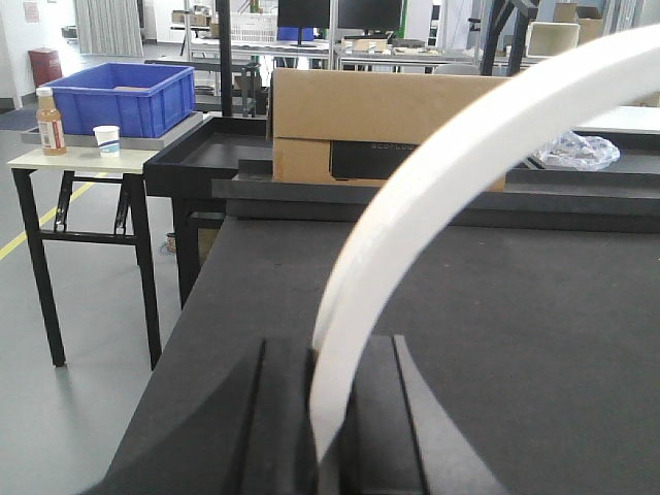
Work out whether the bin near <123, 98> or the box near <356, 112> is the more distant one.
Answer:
the bin
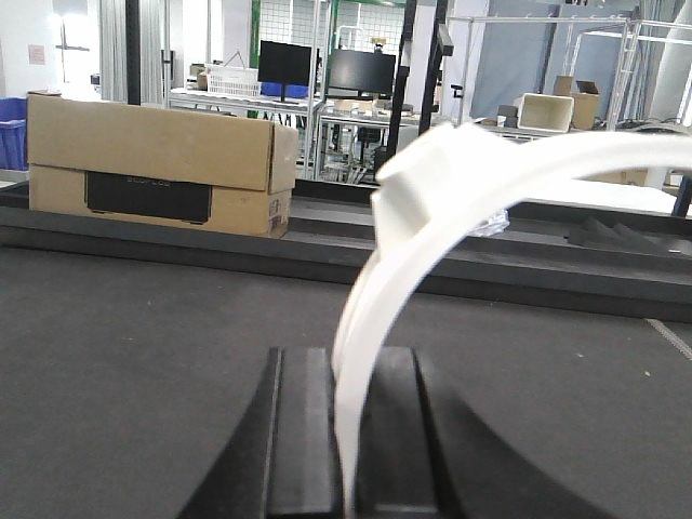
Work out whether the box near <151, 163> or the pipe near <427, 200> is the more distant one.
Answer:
the box
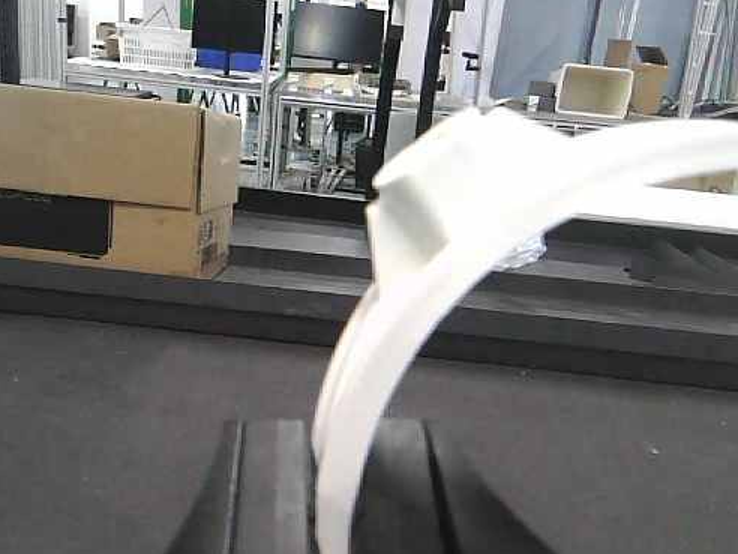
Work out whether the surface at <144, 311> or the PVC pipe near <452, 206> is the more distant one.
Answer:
the surface at <144, 311>
